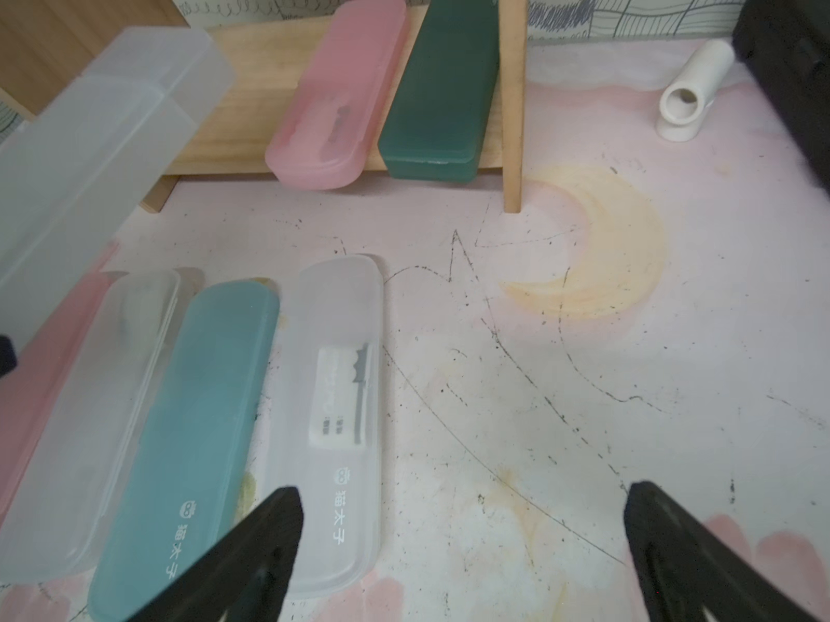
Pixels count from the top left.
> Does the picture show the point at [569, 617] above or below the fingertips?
below
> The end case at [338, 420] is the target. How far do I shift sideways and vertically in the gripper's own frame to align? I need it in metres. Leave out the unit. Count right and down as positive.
-0.085, 0.087
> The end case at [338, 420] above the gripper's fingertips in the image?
yes
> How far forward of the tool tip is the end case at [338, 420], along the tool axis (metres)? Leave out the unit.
0.119
